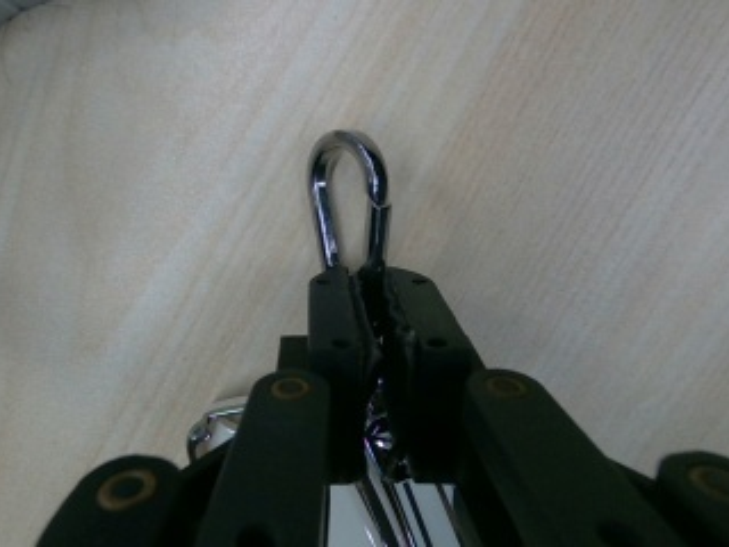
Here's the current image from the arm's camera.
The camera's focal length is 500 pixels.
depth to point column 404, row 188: 0.116 m
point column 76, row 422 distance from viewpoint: 0.120 m
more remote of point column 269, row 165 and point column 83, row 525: Point column 269, row 165
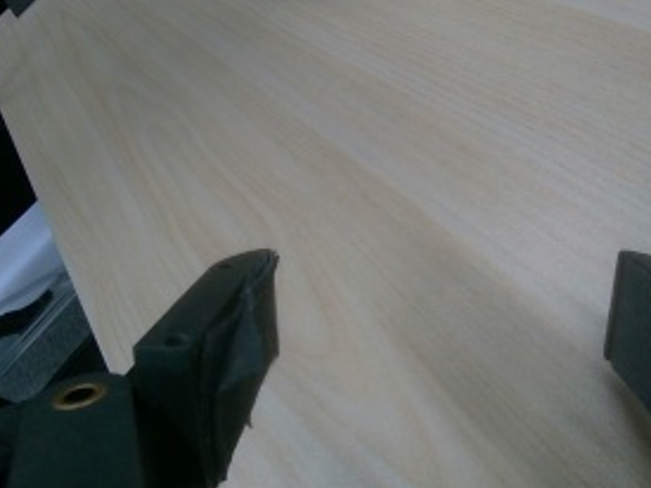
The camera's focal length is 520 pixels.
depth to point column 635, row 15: 0.141 m
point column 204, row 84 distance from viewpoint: 0.244 m
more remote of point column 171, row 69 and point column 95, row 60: Point column 95, row 60
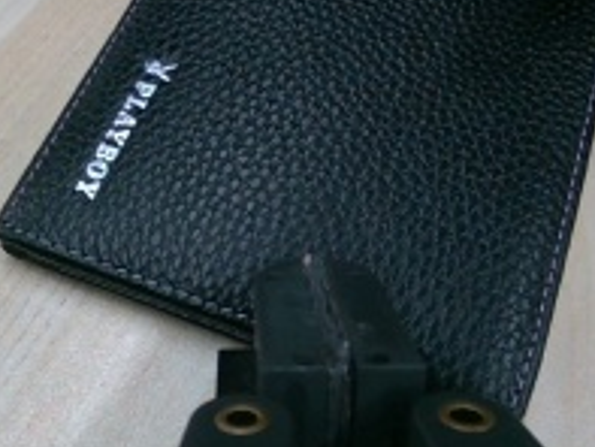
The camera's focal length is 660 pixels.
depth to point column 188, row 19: 0.148 m
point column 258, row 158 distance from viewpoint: 0.131 m
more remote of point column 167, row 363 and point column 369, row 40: Point column 369, row 40
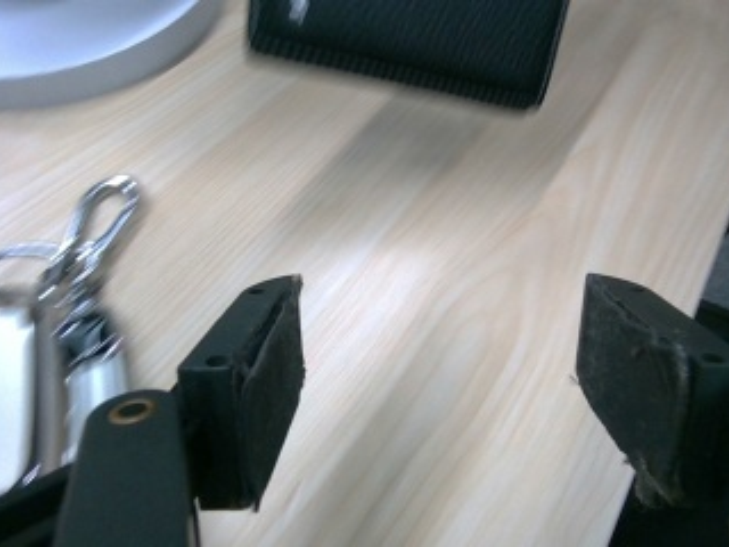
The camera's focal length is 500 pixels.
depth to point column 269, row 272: 0.180 m
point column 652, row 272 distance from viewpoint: 0.184 m
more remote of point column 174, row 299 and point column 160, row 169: Point column 160, row 169
